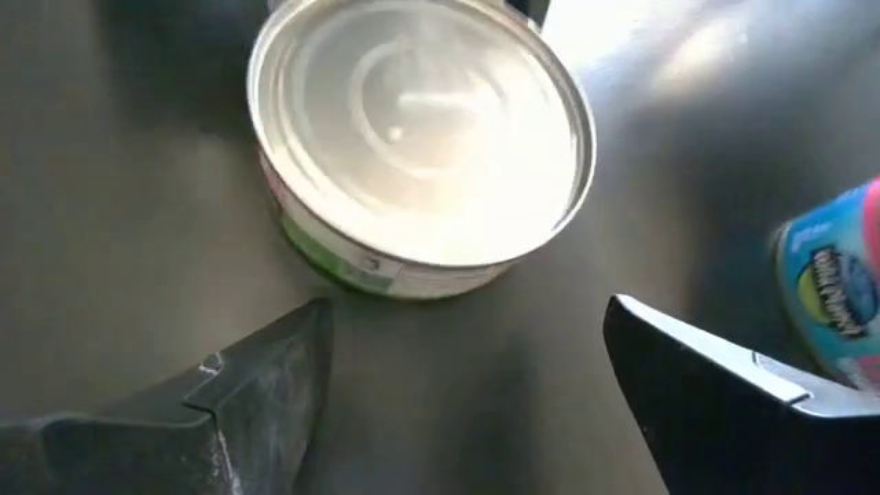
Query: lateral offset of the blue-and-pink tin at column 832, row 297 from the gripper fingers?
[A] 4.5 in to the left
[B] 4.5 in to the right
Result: [B]
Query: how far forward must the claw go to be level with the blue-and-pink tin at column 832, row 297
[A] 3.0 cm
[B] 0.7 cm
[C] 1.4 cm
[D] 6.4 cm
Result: [A]
